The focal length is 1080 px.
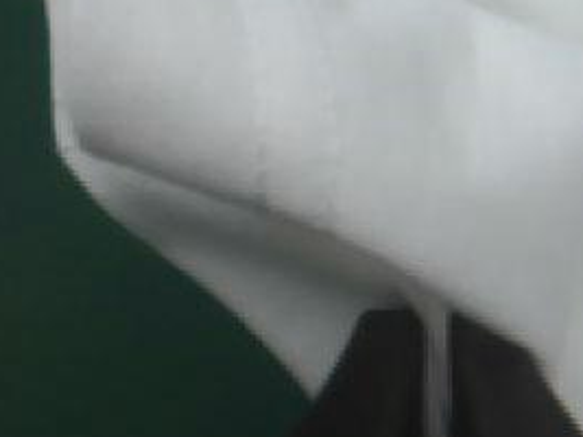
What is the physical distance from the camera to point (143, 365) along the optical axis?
29.1cm

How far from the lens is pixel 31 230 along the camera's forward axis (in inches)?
12.02

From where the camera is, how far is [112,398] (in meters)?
0.293

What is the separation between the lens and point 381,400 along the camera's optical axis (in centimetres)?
9.6

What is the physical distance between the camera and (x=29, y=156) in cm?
30.7

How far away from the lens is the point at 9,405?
0.303m

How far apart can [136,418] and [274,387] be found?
3.7 centimetres

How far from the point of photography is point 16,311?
0.305m

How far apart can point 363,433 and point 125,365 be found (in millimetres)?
208

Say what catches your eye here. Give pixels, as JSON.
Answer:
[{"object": "T-shirt", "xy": [463, 134]}]

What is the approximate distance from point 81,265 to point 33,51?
0.061m

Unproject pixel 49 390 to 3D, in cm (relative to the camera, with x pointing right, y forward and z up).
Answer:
(-6.2, 29.9, -4.4)

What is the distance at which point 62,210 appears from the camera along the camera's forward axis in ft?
0.993

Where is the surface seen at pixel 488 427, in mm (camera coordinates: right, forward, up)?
(16, 91, -17)
